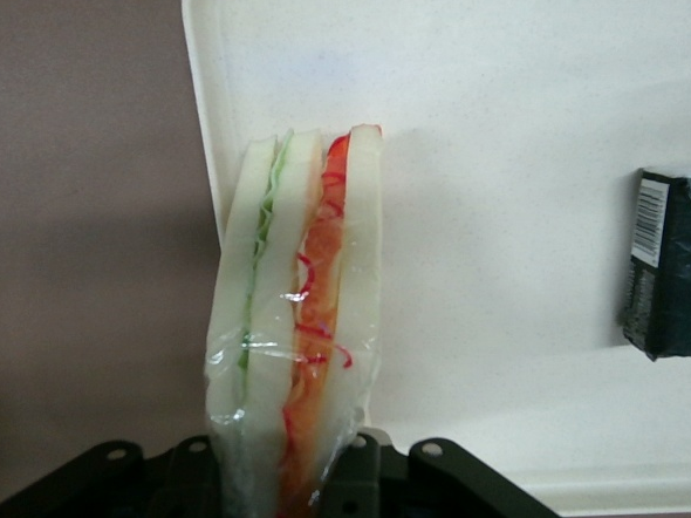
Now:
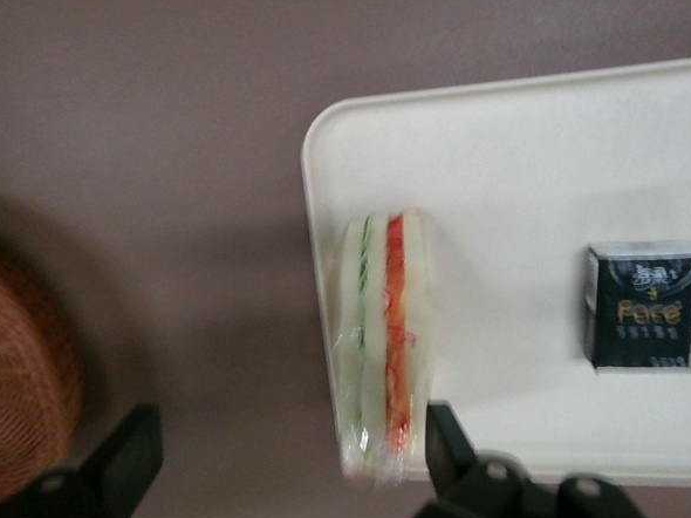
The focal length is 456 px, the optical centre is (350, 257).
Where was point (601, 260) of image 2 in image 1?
[674, 186]
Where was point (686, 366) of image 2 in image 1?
out of view
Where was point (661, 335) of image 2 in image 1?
out of view
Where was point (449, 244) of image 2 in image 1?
[427, 170]
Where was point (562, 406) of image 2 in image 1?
[588, 416]
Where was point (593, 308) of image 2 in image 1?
[651, 266]
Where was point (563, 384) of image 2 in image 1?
[591, 385]
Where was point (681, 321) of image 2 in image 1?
out of view
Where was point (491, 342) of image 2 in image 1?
[489, 326]
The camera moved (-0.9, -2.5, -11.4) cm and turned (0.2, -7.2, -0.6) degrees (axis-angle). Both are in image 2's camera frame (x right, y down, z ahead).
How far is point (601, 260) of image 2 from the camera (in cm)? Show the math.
Same point in image 1: (674, 186)
Lens distortion: small
Corrected for the turn = (674, 186) rotated by (-0.2, 7.2, 0.6) degrees = (770, 184)
Shift in x = 770 − 601 = 169 px
Pixels from centre = 770 − 350 = 420 px
Depth = (focal length × move right − pixels from centre × move ahead) ÷ shift = (456 × (-0.9) − 420 × (-11.4)) ÷ 169 = (-410.4 − (-4788)) ÷ 169 = 4377.6 ÷ 169 = 25.9 cm
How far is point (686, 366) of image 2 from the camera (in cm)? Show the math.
Same point in image 1: out of view, so can't triangulate
Depth ≈ 26.4 cm
